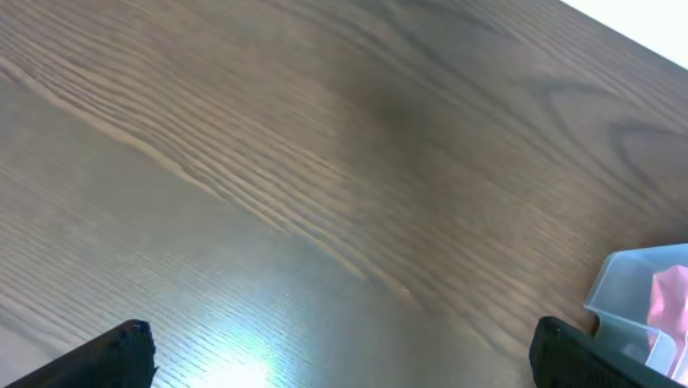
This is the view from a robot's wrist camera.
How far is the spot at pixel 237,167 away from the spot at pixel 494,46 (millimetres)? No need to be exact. 289
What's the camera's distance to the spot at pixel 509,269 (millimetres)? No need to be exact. 384
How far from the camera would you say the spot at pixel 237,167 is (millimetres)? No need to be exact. 381
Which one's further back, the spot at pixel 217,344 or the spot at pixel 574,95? spot at pixel 574,95
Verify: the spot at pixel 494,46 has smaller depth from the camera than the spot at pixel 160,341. no
